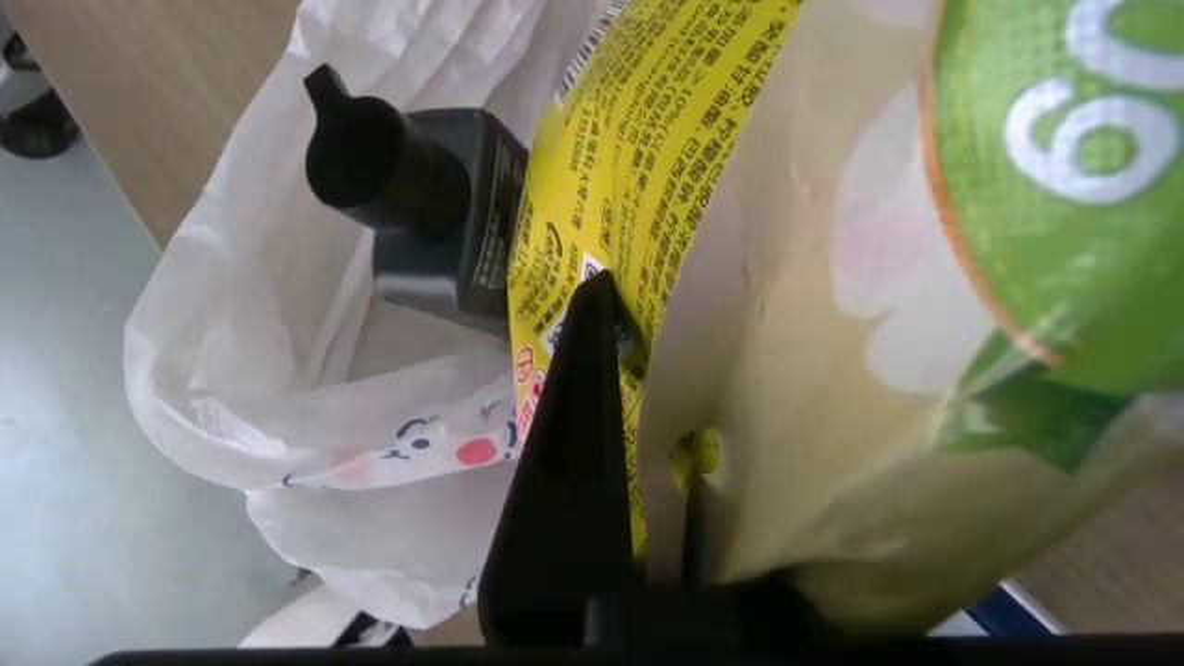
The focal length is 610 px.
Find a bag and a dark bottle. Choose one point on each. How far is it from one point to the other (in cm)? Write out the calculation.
Bag: at (241, 335), depth ≈ 27.6 cm
Dark bottle: at (420, 172), depth ≈ 16.8 cm
Gap across the image ≈ 12.3 cm
Depth gap = 27.6 - 16.8 = 10.8 cm
Total distance = √(gap across the image² + depth gap²) = √(12.3² + 10.8²) = 16.4 cm
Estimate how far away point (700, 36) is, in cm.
10.6
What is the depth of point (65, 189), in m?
1.43
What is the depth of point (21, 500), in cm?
131.0
